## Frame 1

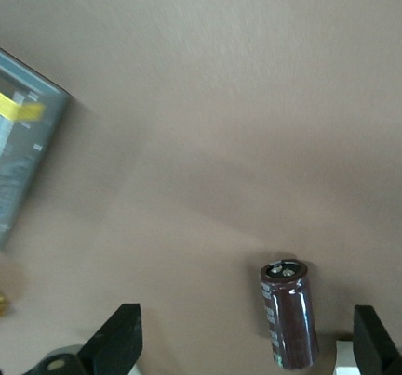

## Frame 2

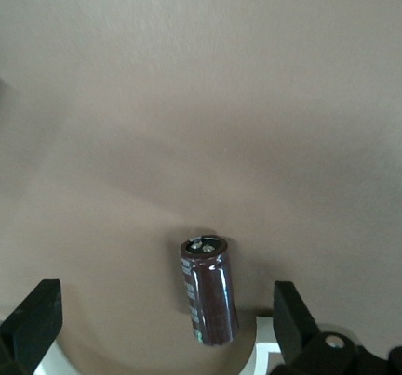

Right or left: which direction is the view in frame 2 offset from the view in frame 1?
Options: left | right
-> right
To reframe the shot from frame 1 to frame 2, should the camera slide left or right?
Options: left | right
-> right
